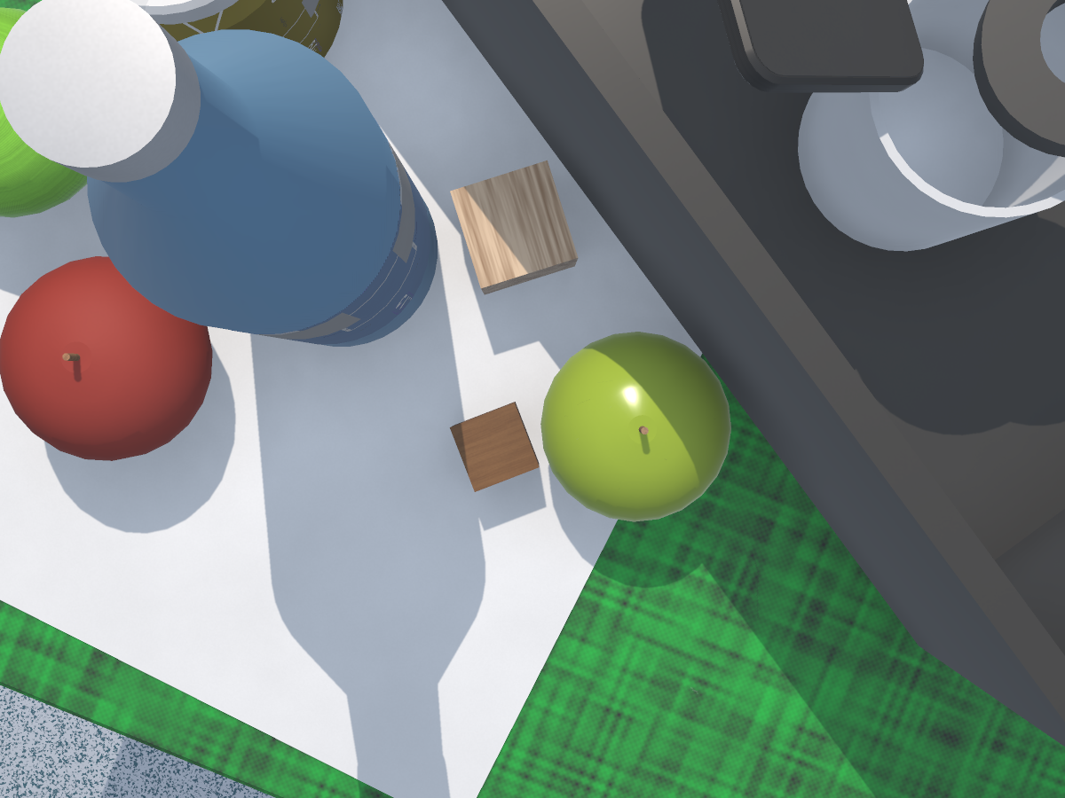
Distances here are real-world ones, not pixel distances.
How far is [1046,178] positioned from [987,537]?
0.147 metres

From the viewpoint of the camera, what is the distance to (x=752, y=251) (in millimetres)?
357

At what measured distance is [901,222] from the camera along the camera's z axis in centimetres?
46.1

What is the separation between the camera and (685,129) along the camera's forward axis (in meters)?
0.523

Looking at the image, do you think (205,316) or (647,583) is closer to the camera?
(205,316)

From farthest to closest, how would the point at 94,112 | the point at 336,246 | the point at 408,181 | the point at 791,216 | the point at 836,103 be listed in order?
1. the point at 791,216
2. the point at 836,103
3. the point at 408,181
4. the point at 336,246
5. the point at 94,112

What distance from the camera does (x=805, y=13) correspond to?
15.03 inches

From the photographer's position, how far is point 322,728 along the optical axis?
53.0cm

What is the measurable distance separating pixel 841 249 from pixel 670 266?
10.5 cm

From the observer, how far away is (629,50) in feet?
1.715

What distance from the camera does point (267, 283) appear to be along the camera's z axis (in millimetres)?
322

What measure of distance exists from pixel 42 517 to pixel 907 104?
0.373m

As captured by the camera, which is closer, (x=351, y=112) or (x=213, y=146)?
(x=213, y=146)

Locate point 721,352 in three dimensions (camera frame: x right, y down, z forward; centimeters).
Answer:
(6.7, -1.7, 47.7)

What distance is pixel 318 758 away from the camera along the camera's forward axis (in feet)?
1.738

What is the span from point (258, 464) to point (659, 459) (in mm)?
164

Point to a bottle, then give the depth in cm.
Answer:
(224, 171), 27.2 cm

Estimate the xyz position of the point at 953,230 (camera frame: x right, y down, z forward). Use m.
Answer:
(0.142, -0.057, 0.453)
